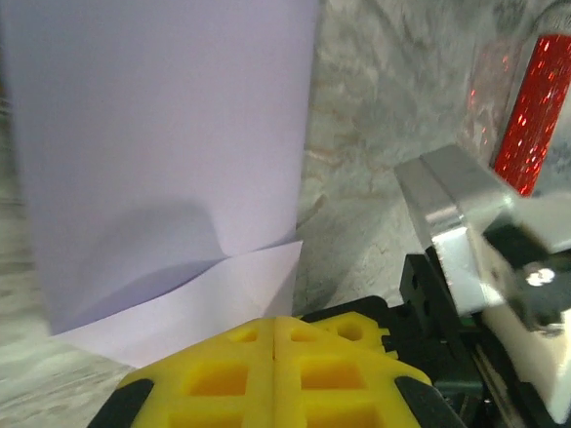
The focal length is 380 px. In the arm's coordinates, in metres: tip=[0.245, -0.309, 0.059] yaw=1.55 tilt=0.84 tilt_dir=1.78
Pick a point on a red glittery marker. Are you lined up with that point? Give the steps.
Red glittery marker: pixel (521, 154)
Spot straight below the gripper: (167, 278)
Offset right in the picture ≈ 0.371 m
Offset up in the picture ≈ -0.005 m (measured in the arm's xy plane; from this camera angle, the point appears above the landing spot)
Picture right, in the arm's axes = (cos(yaw), sin(yaw)) = (cos(1.55), sin(1.55)) = (0.021, 1.000)
Picture up, in the arm's axes = (-sin(yaw), cos(yaw)) = (-1.000, 0.021)
Move = offset right × picture right + offset up × picture up = 0.371 × (0.021, 1.000) + (-0.005) × (-1.000, 0.021) = (0.013, 0.371) m
New position = tip + move = (0.245, -0.309) + (0.013, 0.371) = (0.258, 0.062) m
Length of the move = √(0.013² + 0.371²) = 0.371 m
Lined up (within 0.02 m)? 0.371 ≥ 0.02, so no
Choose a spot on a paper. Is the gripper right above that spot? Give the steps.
Paper: pixel (157, 74)
Spot straight below the gripper: (167, 278)
Offset right in the picture ≈ 0.002 m
Offset up in the picture ≈ 0.062 m
Picture right, in the arm's axes = (cos(yaw), sin(yaw)) = (cos(1.55), sin(1.55)) = (0.021, 1.000)
Picture up, in the arm's axes = (-sin(yaw), cos(yaw)) = (-1.000, 0.021)
Move = offset right × picture right + offset up × picture up = 0.002 × (0.021, 1.000) + 0.062 × (-1.000, 0.021) = (-0.062, 0.003) m
New position = tip + move = (0.245, -0.309) + (-0.062, 0.003) = (0.183, -0.306) m
Length of the move = √((-0.062)² + 0.003²) = 0.062 m
Lined up (within 0.02 m)? 0.062 ≥ 0.02, so no
